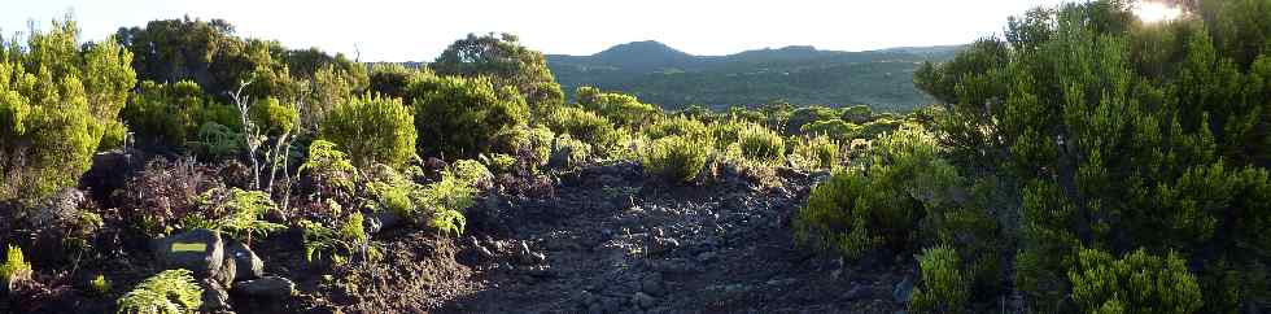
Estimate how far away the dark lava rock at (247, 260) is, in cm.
468.0
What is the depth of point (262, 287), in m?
4.551
